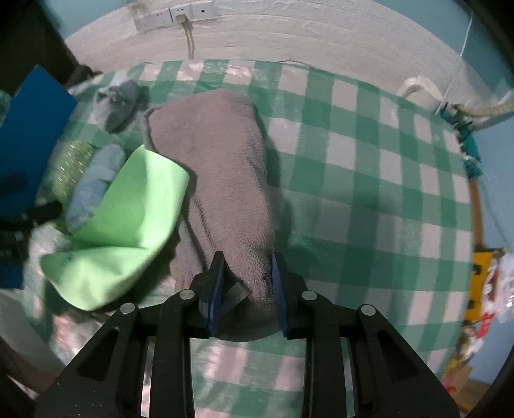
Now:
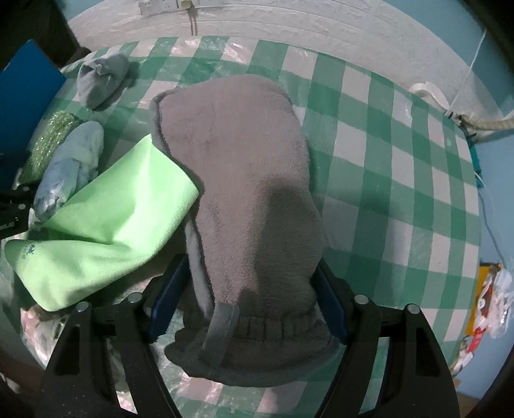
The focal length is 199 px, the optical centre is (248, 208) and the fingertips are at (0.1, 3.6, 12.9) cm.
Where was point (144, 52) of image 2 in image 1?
[152, 76]
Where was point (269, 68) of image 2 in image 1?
[266, 88]
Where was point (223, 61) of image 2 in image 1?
[225, 84]
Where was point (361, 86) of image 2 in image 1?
[350, 96]
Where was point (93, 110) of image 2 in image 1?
[110, 133]
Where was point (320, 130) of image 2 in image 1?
[314, 141]
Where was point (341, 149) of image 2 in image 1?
[334, 156]
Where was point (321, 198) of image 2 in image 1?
[318, 200]
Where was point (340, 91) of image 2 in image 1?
[331, 103]
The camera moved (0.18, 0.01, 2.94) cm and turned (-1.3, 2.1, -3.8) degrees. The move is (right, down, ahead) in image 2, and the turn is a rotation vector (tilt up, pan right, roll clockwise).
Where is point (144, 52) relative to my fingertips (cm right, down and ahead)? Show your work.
In image 1: (152, 76)
Lens distortion: too large to triangulate
Estimated depth ≈ 15.1 cm
Right of the camera ≈ -12.0 cm
Down from the camera ≈ -18.0 cm
From the fingertips = (right, down, depth) - fingertips = (-12.0, -18.0, 15.1) - (0.1, 3.6, 12.9) = (-12.1, -21.6, 2.2) cm
Would the fingertips close on that exact spot? no
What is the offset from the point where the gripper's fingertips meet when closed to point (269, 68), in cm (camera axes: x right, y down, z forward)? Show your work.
In image 1: (266, 88)
Lens distortion: too large to triangulate
Estimated depth ≈ 14.8 cm
Right of the camera ≈ 1.9 cm
Down from the camera ≈ -12.8 cm
From the fingertips = (right, down, depth) - fingertips = (1.9, -12.8, 14.8) - (0.1, 3.6, 12.9) = (1.8, -16.4, 1.9) cm
Would the fingertips close on that exact spot? no
